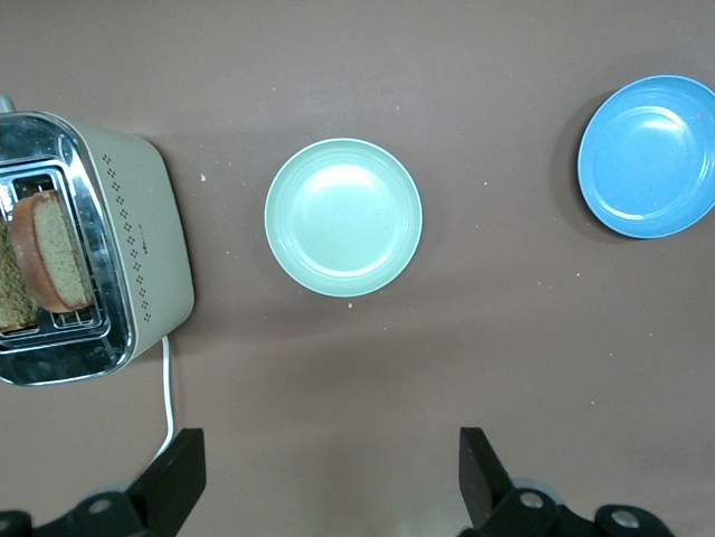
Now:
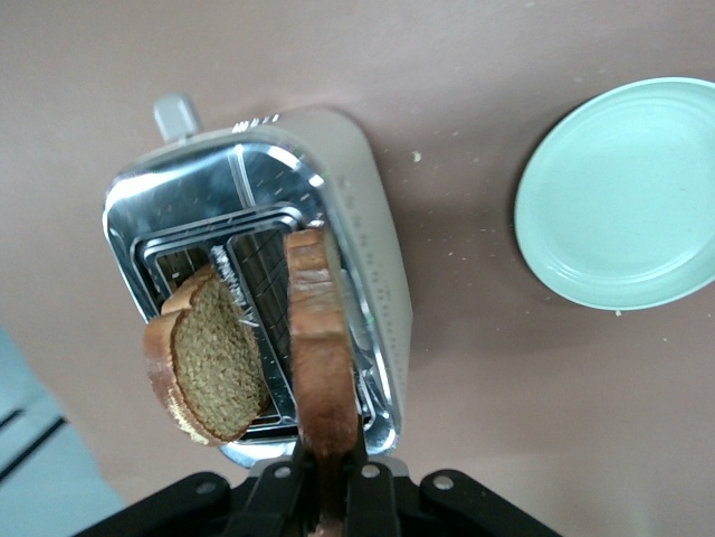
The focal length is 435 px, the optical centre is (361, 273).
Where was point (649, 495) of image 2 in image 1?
[394, 472]
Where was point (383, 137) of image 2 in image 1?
[180, 162]
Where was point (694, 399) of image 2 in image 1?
[412, 381]
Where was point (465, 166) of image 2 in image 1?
[236, 187]
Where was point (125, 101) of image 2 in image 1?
out of view
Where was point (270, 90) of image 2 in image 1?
[99, 120]
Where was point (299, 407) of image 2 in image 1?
moved
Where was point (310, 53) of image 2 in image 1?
[129, 99]
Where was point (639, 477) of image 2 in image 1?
[384, 455]
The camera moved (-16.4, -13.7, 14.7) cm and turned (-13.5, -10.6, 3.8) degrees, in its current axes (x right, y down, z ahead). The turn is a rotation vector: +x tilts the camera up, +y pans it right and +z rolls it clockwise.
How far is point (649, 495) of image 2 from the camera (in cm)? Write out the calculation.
In image 1: (394, 472)
Lens distortion: small
Corrected for the turn = (394, 472) rotated by (13.5, 10.6, -3.8) degrees = (481, 357)
Disparity in x = 481 - 649 = -168 px
Pixels from centre = 481 - 361 = 120 px
Depth = (focal length * move right - pixels from centre * move ahead) / disparity = (435 * (-16.4) - 120 * 14.7) / (-168) = (-7134 - 1764) / (-168) = -8898 / (-168) = 53.0 cm
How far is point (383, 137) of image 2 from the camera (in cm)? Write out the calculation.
In image 1: (180, 162)
Lens distortion: small
Corrected for the turn = (180, 162) rotated by (13.5, 10.6, -3.8) degrees = (247, 65)
Disparity in x = 247 - 383 = -136 px
Pixels from centre = 247 - 361 = -114 px
Depth = (focal length * move right - pixels from centre * move ahead) / disparity = (435 * (-16.4) - (-114) * 14.7) / (-136) = (-7134 - (-1675.8)) / (-136) = -5458.2 / (-136) = 40.1 cm
